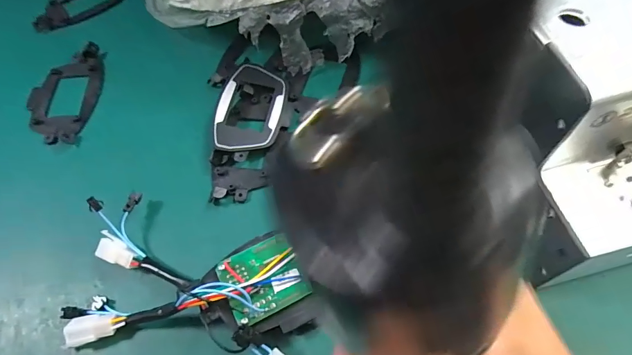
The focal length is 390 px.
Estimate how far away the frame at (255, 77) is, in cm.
36.2
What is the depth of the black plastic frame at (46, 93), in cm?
38.9
